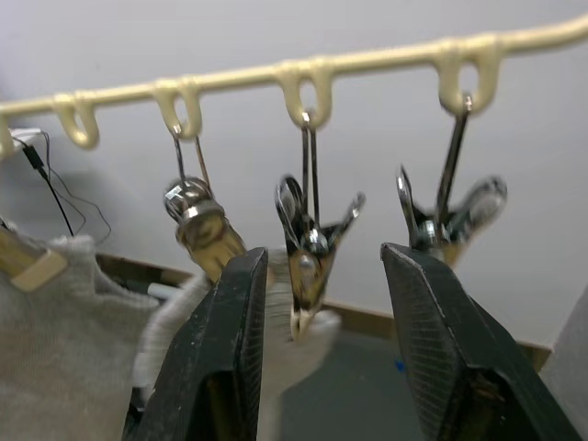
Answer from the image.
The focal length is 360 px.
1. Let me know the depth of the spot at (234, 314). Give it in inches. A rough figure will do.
3 in
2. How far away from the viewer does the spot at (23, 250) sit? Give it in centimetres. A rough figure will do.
16 cm
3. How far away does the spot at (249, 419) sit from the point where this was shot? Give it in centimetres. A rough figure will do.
7 cm
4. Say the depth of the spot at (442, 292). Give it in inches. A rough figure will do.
3 in
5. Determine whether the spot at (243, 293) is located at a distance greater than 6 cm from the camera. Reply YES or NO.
YES
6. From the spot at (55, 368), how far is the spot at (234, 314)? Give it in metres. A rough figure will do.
0.17 m
